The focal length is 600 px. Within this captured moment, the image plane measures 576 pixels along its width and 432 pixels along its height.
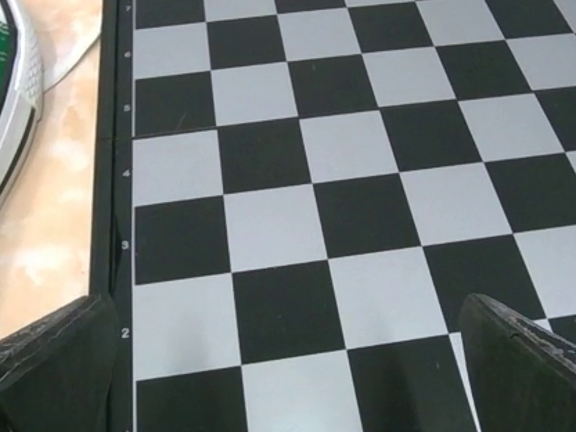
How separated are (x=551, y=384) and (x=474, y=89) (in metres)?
0.198

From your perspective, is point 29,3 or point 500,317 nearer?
point 500,317

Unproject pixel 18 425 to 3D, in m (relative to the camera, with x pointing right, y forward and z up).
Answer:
(-0.044, 0.099, -0.035)

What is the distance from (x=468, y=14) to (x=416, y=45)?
3.8cm

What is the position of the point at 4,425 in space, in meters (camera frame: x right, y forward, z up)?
(-0.045, 0.094, -0.033)

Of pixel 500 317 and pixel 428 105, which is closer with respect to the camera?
pixel 500 317

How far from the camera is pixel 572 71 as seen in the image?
277 mm

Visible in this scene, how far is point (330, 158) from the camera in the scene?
9.82 inches

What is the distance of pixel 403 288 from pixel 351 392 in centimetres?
4.3

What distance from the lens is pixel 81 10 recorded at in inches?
13.54

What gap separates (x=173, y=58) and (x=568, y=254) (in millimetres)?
194

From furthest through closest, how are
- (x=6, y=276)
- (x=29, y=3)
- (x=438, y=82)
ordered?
(x=29, y=3) > (x=438, y=82) > (x=6, y=276)

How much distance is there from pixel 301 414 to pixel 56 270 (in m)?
0.122

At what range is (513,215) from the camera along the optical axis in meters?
0.231

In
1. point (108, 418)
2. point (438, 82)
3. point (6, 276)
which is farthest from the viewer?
point (438, 82)

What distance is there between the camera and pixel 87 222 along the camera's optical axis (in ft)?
0.856

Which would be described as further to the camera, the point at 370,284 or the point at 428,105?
the point at 428,105

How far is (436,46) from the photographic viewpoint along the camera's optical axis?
0.288 m

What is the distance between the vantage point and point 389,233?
0.747 feet

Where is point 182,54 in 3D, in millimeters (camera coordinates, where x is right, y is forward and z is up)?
(-50, 288, 77)

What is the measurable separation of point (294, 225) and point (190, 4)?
146 mm

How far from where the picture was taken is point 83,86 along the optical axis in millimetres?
308

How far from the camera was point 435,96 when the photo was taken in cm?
26.9
